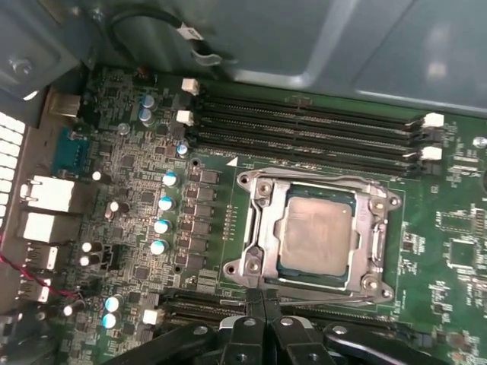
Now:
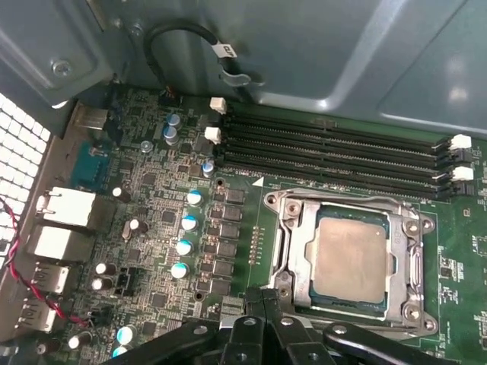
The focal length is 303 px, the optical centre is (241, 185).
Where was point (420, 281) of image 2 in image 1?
[381, 255]
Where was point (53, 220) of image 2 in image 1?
[37, 206]
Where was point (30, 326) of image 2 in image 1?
[28, 298]
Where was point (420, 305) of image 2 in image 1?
[379, 276]
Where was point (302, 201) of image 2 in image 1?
[273, 181]
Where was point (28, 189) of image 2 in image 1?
[10, 181]
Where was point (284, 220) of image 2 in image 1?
[255, 199]
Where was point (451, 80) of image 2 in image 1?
[422, 61]
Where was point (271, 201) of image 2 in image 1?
[244, 181]
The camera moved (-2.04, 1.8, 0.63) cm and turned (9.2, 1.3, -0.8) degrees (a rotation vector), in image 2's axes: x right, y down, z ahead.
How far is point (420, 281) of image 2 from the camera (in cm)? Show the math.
Match in image 1: (381, 255)
Lens distortion: small
Without the rotation = (381, 255) rotated by (-9.2, -1.3, 0.8) degrees = (378, 310)
Parallax in x = 378 - 420 = -42 px
Pixels from centre = 378 - 241 = 137 px
Depth = (focal length * move right - pixels from centre * move ahead) / parallax = (303 * (-2.04) - 137 * 0.63) / (-42) = (-618.12 - 86.31) / (-42) = -704.43 / (-42) = 16.8 cm
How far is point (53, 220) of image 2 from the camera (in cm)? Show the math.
Match in image 1: (37, 206)
Lens distortion: small
Without the rotation = (37, 206) rotated by (-9.2, -1.3, 0.8) degrees = (21, 254)
Parallax in y = 254 - 220 = 34 px
Pixels from centre = 254 - 185 = 69 px
Depth = (focal length * move down - pixels from centre * move ahead) / parallax = (303 * 1.8 - 69 * 0.63) / 34 = (545.4 - 43.47) / 34 = 501.93 / 34 = 14.8 cm
